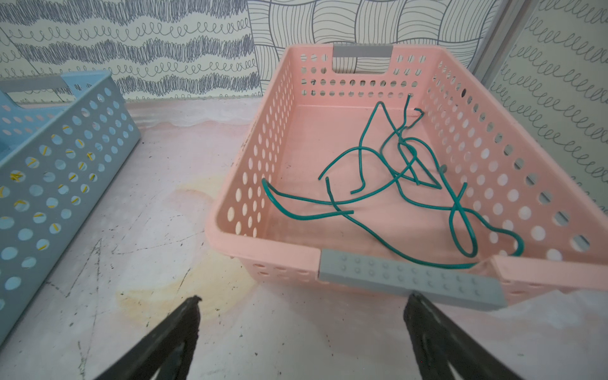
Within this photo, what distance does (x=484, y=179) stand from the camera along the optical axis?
0.184m

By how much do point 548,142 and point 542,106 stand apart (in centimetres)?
4.7

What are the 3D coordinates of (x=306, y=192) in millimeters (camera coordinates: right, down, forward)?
(6, 7, 231)

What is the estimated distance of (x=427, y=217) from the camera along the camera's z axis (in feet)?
0.669

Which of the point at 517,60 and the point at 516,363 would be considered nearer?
the point at 516,363

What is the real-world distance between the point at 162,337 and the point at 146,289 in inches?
5.38

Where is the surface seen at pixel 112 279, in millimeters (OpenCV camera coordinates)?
(-161, 74, 181)

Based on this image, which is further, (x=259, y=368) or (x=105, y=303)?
(x=105, y=303)

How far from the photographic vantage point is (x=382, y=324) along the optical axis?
0.506ft

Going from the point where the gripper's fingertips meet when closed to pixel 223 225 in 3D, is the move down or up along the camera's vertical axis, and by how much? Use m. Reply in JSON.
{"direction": "up", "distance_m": 0.029}

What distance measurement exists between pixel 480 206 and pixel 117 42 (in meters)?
0.553

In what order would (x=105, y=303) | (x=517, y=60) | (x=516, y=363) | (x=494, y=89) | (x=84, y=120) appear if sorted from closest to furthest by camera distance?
(x=516, y=363) < (x=105, y=303) < (x=84, y=120) < (x=517, y=60) < (x=494, y=89)

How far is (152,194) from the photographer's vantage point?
0.241 m

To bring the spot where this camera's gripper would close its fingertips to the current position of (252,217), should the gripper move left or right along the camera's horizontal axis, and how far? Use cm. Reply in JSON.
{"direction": "left", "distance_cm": 4.0}

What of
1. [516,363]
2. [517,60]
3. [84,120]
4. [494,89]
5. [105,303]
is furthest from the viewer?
[494,89]

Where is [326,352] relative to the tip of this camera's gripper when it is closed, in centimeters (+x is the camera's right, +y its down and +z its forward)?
(1.7, 5.6, 5.0)

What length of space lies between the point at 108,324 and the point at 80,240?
9.6cm

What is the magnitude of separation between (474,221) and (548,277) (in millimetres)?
105

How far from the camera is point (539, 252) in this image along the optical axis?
0.133m

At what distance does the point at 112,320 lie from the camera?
16.1 cm

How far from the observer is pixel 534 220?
0.454 feet

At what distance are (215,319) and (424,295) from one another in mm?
144

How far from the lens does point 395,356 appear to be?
0.467 ft

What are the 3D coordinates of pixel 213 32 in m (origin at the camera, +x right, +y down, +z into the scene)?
(-0.142, -0.232, 0.345)

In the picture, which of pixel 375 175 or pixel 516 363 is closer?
pixel 516 363

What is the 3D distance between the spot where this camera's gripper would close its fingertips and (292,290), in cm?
8.1

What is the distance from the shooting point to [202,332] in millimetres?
155
